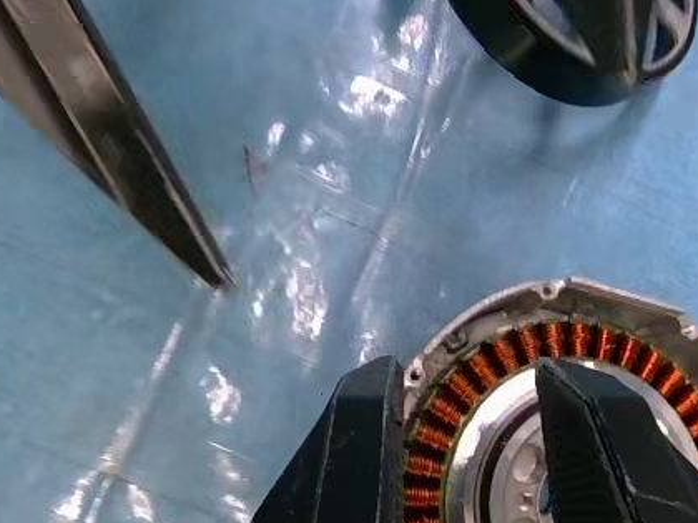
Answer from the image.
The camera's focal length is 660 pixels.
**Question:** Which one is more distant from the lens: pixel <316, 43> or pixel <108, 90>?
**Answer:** Pixel <316, 43>

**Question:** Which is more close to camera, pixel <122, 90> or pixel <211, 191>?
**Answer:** Pixel <122, 90>

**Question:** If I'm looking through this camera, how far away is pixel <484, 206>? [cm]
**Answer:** 17.2 cm

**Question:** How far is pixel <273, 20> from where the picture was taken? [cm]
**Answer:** 17.4 cm

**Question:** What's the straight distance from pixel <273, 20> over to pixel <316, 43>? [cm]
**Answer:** 1.2 cm

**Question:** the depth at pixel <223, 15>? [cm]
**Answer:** 17.2 cm

